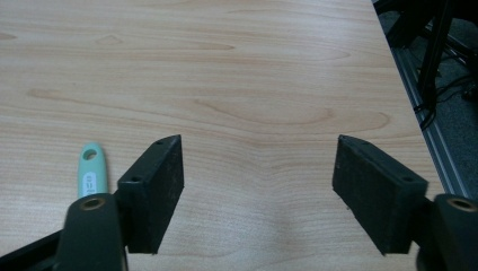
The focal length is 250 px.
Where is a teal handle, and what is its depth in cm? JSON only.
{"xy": [91, 165], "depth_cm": 14.3}
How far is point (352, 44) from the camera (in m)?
0.218
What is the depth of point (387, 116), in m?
0.181
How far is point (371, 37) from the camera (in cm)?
22.5
